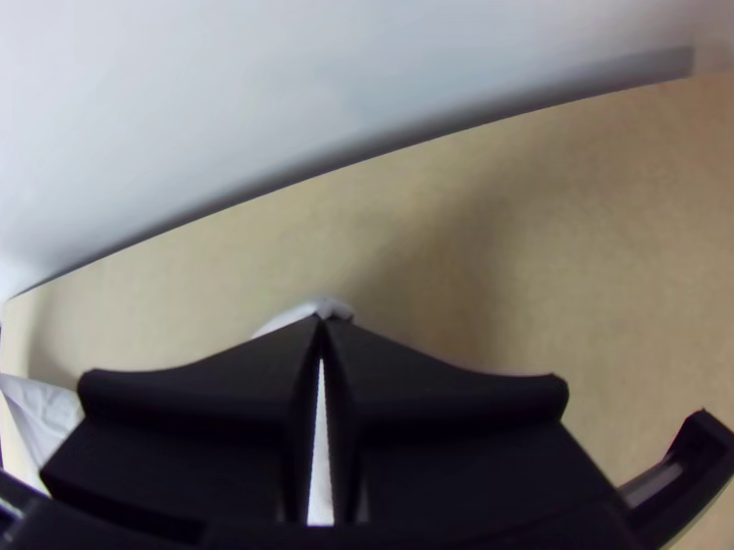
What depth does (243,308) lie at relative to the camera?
0.661 ft

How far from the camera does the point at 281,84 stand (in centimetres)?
17.2

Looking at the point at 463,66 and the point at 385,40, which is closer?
the point at 385,40

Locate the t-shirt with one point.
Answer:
(300,313)

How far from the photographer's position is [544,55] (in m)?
0.164

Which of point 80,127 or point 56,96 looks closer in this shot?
point 56,96

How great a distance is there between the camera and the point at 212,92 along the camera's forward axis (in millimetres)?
167

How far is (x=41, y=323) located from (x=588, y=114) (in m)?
0.631

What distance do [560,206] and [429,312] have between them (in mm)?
81

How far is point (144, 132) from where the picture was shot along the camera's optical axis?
0.598ft

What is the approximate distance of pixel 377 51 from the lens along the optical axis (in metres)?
0.160

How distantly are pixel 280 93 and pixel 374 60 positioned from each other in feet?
0.190

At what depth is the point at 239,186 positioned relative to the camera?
10.15 inches

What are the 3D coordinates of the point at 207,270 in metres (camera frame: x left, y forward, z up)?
(0.108, 0.221, 0.001)

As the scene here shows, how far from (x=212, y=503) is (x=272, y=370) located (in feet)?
0.095

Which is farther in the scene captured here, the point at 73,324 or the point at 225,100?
the point at 73,324

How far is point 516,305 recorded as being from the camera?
0.147 metres

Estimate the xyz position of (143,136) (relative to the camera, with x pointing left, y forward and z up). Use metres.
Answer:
(0.149, 0.186, 0.090)
